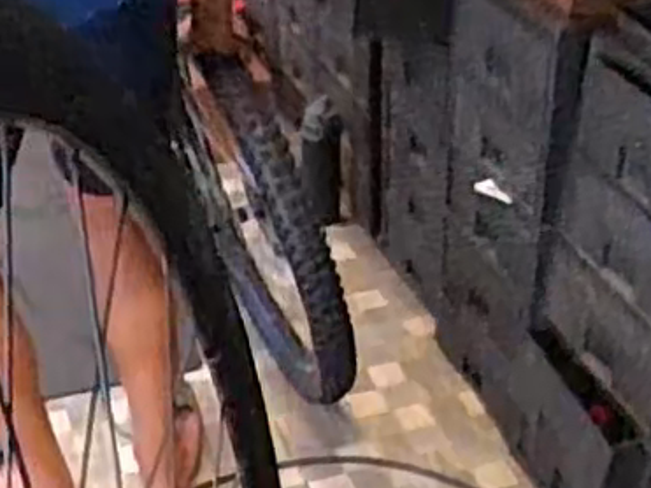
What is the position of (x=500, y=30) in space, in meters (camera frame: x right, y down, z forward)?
(0.279, -0.336, 1.675)

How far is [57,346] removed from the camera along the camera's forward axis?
1773mm

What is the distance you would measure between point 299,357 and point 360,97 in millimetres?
665

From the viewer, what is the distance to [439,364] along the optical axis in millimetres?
2023

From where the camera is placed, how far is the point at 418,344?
2.055m

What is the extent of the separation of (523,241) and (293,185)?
1.318 ft

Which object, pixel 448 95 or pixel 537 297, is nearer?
pixel 537 297

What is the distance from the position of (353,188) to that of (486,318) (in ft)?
2.285

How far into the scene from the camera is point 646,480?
56.60 inches

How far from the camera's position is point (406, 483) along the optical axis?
1.728 m

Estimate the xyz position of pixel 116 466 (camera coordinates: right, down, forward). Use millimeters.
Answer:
(-329, 359, 1767)

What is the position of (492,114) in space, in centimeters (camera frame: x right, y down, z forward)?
(27.2, -20.9, 171.6)

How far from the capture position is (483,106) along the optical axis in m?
1.742

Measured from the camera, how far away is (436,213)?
2.019 m

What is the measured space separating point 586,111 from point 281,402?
0.771 m

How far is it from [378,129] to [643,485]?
1.044 m

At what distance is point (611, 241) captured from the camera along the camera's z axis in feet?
4.731

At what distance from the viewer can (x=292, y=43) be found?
8.899ft

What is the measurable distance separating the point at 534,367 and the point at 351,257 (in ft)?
2.726
